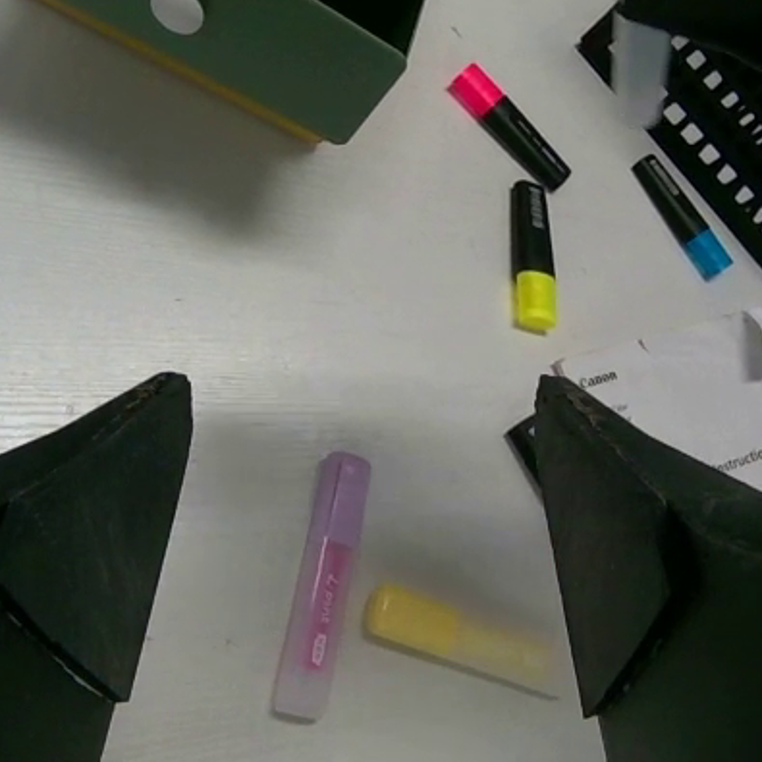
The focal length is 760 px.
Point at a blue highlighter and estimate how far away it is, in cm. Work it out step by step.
Location: (681, 217)
Edge pixels: (643, 158), (719, 272)
Size in pixels = sqrt((719 - 643)^2 + (272 - 158)^2) = 137 px
Physical size ≈ 10.4 cm
Depth = focal length * physical size / size in pixels = 760 * 10.4 / 137 = 57.7 cm
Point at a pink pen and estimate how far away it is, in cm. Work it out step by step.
Location: (309, 656)
Edge pixels: (297, 716), (349, 453)
Size in pixels = sqrt((349 - 297)^2 + (716 - 453)^2) = 268 px
Physical size ≈ 11.8 cm
Depth = focal length * physical size / size in pixels = 760 * 11.8 / 268 = 33.5 cm
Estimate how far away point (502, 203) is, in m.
0.509
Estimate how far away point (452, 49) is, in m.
0.547
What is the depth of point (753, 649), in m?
0.060
